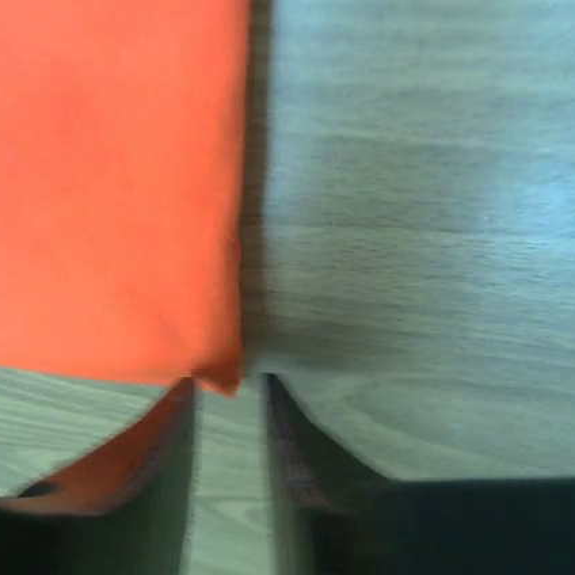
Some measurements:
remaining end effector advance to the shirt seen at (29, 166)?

Counting only the direction the gripper points, the shirt seen at (29, 166) is ahead of the jaw tips by 3.2 centimeters.

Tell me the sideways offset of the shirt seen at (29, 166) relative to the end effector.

The lateral shift required before the jaws line up with the shirt seen at (29, 166) is 4.8 centimeters to the left.

